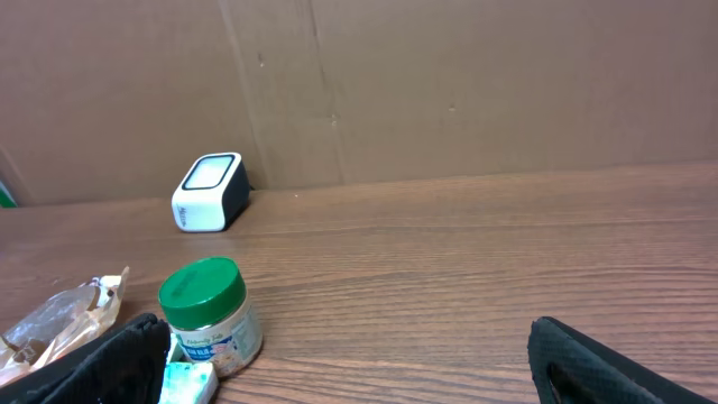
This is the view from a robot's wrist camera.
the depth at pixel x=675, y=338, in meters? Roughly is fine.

~0.28 m

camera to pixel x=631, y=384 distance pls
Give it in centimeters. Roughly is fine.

~6 cm

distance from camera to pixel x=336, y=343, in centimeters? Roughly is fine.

~33 cm

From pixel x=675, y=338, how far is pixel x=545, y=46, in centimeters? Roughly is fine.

~39 cm

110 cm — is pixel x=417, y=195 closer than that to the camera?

yes

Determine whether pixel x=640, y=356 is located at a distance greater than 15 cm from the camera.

yes

